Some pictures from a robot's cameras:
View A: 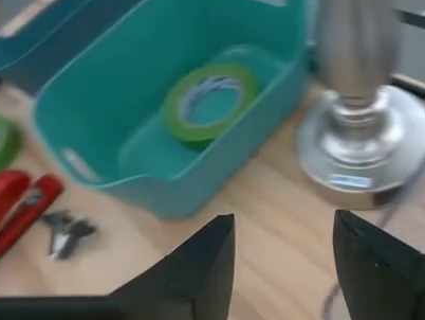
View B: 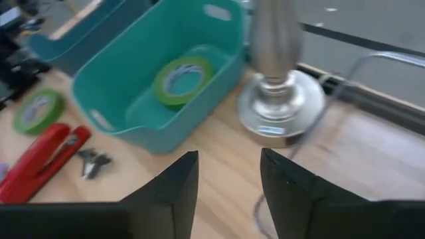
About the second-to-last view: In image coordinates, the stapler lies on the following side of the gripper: left.
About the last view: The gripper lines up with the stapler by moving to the left.
